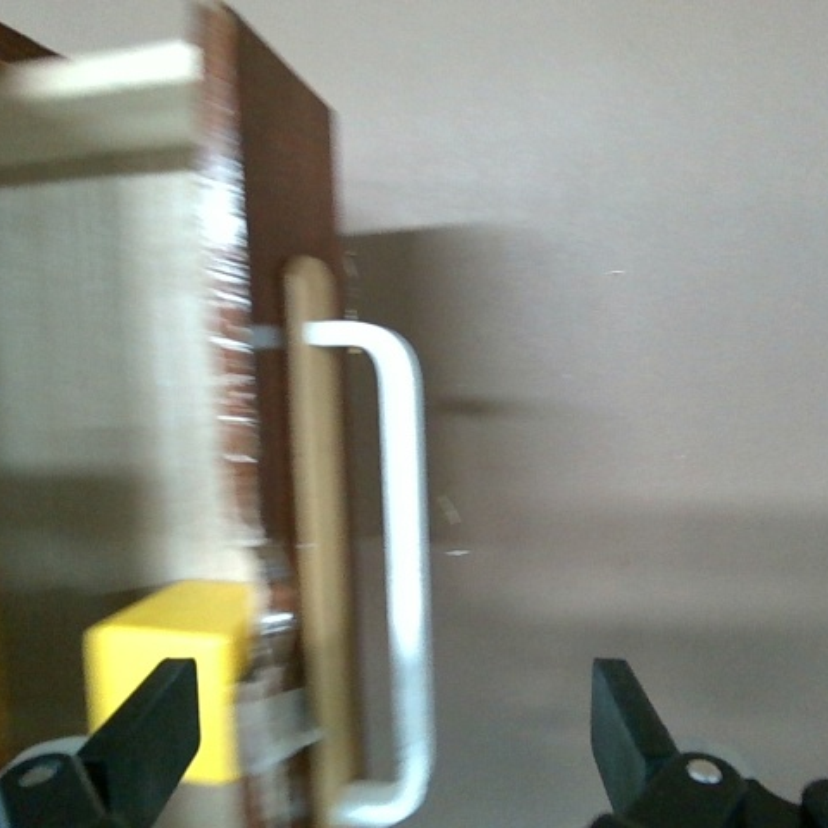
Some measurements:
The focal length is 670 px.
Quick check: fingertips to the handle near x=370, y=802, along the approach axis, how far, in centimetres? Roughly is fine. Around 5 centimetres
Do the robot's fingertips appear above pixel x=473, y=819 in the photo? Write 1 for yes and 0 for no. 1
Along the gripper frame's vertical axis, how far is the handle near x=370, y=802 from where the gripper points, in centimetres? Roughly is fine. 7 centimetres down
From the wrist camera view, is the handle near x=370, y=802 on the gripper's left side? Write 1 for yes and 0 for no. 1
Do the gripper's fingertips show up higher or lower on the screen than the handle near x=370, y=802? Higher
